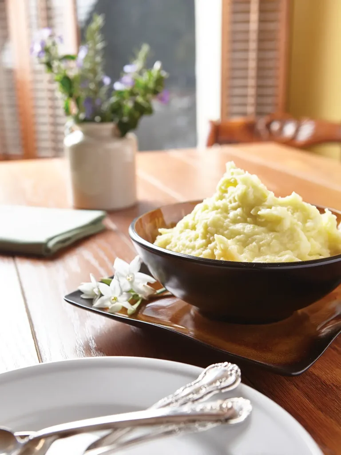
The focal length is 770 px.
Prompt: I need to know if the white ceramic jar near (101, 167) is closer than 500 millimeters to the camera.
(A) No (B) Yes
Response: A

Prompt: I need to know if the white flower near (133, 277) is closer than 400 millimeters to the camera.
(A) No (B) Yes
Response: A

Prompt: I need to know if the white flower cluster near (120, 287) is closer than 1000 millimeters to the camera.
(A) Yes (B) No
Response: A

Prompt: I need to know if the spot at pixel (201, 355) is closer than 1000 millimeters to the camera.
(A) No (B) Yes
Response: B

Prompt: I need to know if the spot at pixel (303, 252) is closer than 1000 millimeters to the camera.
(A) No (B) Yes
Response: B

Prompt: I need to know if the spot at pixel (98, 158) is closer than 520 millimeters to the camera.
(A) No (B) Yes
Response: A

